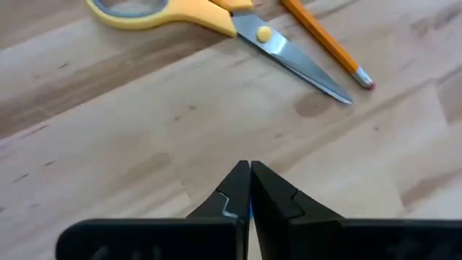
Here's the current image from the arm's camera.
**If the orange-handled scissors @ (240, 22) and the orange pencil @ (315, 28) got mixed up and traded places, where would the orange pencil @ (315, 28) sit relative to the orange-handled scissors @ (240, 22) afterward, left or right?**
Left.

**If the orange pencil @ (315, 28) and the orange-handled scissors @ (240, 22) were swept leftward together in the camera's view, which of the orange pencil @ (315, 28) or the orange-handled scissors @ (240, 22) would be at the back, liable to be bumped from behind?**
The orange pencil.

